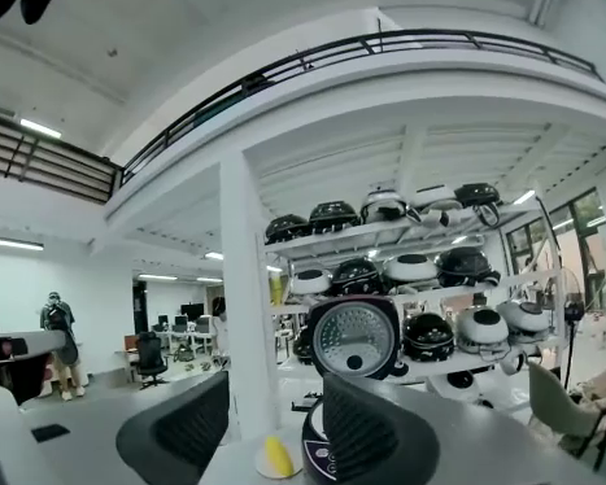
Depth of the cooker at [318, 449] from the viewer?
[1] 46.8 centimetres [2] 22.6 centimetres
2
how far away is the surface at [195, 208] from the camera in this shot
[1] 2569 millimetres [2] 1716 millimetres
1
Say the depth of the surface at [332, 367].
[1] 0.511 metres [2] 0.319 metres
1
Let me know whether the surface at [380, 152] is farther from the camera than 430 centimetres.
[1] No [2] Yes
1
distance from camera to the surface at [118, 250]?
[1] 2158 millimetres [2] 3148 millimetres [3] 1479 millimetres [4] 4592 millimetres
2
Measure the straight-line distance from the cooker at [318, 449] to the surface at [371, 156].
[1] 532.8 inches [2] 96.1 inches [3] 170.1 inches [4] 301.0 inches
2
